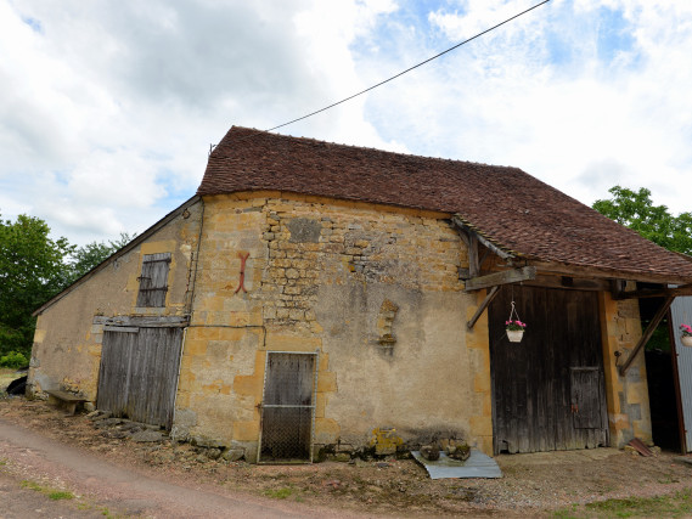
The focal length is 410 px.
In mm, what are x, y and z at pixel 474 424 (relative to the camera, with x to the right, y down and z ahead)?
(2172, 2780, 6867)

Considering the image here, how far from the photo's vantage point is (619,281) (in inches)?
313

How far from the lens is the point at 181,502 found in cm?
465

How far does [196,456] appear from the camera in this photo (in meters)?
6.17

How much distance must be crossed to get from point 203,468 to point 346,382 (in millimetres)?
2335

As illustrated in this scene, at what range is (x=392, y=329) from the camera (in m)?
6.85

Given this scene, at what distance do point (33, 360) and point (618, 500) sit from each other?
11532 mm

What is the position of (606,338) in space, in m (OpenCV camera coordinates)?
(5.06, 1.54, 7.85)

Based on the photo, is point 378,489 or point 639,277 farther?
point 639,277

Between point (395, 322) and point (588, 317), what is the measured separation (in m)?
4.10

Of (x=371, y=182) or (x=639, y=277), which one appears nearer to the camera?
(x=639, y=277)

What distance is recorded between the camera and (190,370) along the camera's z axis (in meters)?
6.66

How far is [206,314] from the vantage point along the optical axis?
6.83 meters

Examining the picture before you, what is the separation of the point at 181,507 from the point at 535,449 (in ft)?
19.4

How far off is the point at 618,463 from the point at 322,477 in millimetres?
4990

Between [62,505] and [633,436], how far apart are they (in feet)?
29.3

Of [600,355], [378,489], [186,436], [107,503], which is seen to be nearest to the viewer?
[107,503]

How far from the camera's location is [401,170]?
368 inches

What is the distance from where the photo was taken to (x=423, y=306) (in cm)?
704

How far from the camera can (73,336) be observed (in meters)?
8.85

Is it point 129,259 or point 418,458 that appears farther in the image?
point 129,259

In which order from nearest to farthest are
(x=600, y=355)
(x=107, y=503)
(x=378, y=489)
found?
(x=107, y=503)
(x=378, y=489)
(x=600, y=355)

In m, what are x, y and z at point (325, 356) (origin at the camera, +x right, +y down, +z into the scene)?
(-0.33, 1.56, 6.62)
